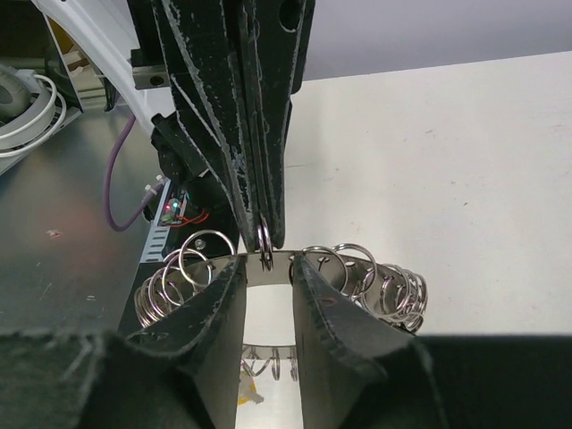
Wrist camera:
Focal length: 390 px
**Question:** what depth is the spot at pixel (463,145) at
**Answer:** 51.7cm

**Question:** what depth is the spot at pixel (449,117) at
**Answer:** 55.4cm

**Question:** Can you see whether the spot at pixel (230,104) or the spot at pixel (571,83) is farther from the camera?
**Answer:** the spot at pixel (571,83)

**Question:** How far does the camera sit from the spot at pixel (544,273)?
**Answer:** 39.2cm

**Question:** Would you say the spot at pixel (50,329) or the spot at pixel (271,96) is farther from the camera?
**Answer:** the spot at pixel (50,329)

